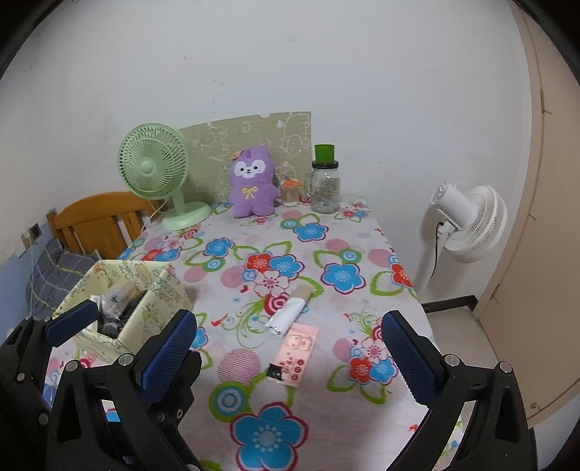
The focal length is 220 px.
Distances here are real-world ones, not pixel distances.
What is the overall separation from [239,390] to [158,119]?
803 mm

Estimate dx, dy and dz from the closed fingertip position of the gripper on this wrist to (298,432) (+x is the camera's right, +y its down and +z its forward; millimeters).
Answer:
(10, 163, 51)

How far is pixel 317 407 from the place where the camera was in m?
0.206

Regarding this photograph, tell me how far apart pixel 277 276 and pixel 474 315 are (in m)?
1.375

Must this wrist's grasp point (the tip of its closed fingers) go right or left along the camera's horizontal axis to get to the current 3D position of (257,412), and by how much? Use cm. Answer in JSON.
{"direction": "left", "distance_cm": 3.7}

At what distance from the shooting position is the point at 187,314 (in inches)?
3.90

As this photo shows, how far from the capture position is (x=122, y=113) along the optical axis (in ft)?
1.773

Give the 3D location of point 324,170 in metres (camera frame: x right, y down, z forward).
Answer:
(0.093, -0.200, 0.548)

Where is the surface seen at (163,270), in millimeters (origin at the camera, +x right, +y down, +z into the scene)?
(-176, 32, 281)

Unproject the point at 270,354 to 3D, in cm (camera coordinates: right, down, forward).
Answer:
(-2.3, 14.1, 27.2)

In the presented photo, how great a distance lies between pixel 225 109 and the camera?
1.895ft

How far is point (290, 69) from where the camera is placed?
1.657 feet

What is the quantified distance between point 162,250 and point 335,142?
1.942 ft

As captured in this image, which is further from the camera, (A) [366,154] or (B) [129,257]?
(A) [366,154]

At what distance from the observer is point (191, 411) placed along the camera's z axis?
199 millimetres

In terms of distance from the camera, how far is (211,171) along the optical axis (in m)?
0.694

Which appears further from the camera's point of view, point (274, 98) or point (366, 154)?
point (366, 154)

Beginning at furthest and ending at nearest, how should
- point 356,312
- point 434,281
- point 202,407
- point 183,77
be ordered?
1. point 434,281
2. point 183,77
3. point 356,312
4. point 202,407

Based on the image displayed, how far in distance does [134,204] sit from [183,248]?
0.438m

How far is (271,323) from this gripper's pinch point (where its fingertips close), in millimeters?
186

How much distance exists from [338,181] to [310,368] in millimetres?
471

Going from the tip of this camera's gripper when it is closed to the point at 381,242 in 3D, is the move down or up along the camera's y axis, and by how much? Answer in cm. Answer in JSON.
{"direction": "up", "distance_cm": 4.9}

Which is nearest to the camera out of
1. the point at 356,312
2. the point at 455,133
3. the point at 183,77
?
the point at 356,312

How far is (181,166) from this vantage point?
19.33 inches

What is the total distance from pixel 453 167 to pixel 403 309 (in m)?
0.675

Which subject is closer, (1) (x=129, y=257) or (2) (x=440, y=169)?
(1) (x=129, y=257)

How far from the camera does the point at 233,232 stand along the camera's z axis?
0.559 m
